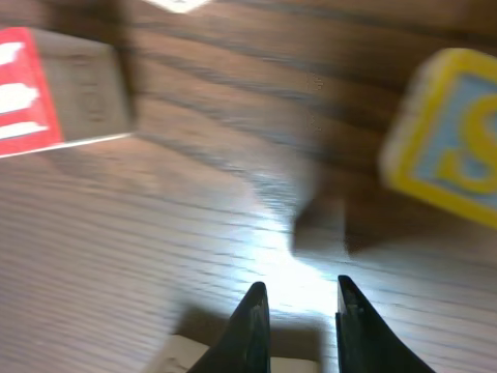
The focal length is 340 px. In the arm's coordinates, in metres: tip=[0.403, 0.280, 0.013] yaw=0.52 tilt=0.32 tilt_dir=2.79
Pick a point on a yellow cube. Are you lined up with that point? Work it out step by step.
Yellow cube: pixel (495, 127)
Going straight down, the gripper lands at: (305, 276)
Gap right in the image ≈ 0.043 m
Gap up in the image ≈ 0.051 m
Image right, in the arm's axes = (cos(yaw), sin(yaw)) = (cos(0.52), sin(0.52)) = (0.868, 0.497)
Image up, in the arm's axes = (-sin(yaw), cos(yaw)) = (-0.497, 0.868)
Move = gap right · image right + gap up · image up = 0.043 · (0.868, 0.497) + 0.051 · (-0.497, 0.868) = (0.012, 0.066) m
Goal = tip + move = (0.403, 0.280) + (0.012, 0.066) = (0.415, 0.346) m
Distance to move = √(0.012² + 0.066²) = 0.067 m
Lined up (within 0.02 m)? 0.067 ≥ 0.02, so no
